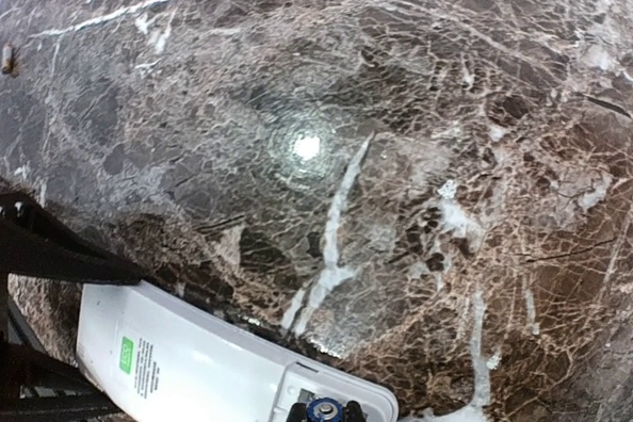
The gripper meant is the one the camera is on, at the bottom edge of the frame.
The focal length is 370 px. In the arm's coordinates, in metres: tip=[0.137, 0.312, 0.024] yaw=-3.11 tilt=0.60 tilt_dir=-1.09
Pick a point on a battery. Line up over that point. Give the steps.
Battery: pixel (325, 411)
Where the gripper would land: (325, 417)
Gap right in the image ≈ 0.002 m
Gap up in the image ≈ 0.006 m
Image right, in the arm's axes = (cos(yaw), sin(yaw)) = (cos(-3.11), sin(-3.11)) = (-1.000, -0.032)
Image up, in the arm's axes = (-sin(yaw), cos(yaw)) = (0.032, -1.000)
Move = gap right × image right + gap up × image up = 0.002 × (-1.000, -0.032) + 0.006 × (0.032, -1.000) = (-0.002, -0.006) m
Target = tip + move = (0.137, 0.312) + (-0.002, -0.006) = (0.135, 0.306) m
Distance to move = √((-0.002)² + (-0.006)²) = 0.006 m
Lined up before the move (within 0.02 m)? 0.006 < 0.02, so yes
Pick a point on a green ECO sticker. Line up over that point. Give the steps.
Green ECO sticker: pixel (128, 347)
Where the gripper would land: (325, 417)
Gap right in the image ≈ -0.082 m
Gap up in the image ≈ 0.011 m
Image right, in the arm's axes = (cos(yaw), sin(yaw)) = (cos(-3.11), sin(-3.11)) = (-1.000, -0.032)
Image up, in the arm's axes = (-sin(yaw), cos(yaw)) = (0.032, -1.000)
Move = gap right × image right + gap up × image up = -0.082 × (-1.000, -0.032) + 0.011 × (0.032, -1.000) = (0.082, -0.008) m
Target = tip + move = (0.137, 0.312) + (0.082, -0.008) = (0.219, 0.304) m
Distance to move = √(0.082² + (-0.008)²) = 0.082 m
Lined up before the move (within 0.02 m)? 0.082 ≥ 0.02, so no
